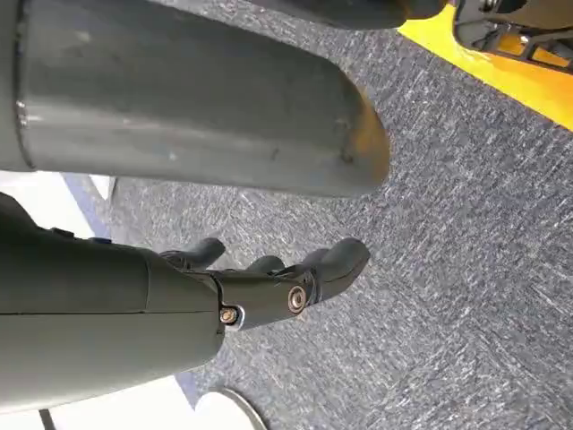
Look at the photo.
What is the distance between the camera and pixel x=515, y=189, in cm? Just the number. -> 51
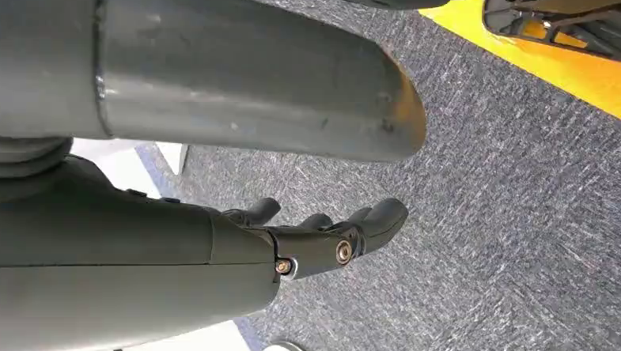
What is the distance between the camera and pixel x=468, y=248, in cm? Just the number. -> 58
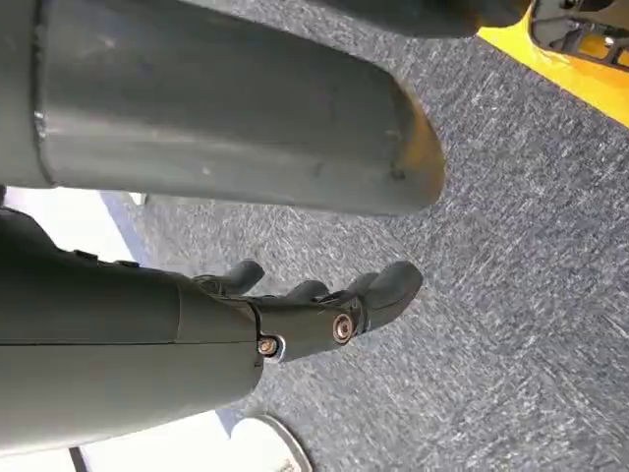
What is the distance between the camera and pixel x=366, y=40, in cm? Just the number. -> 66
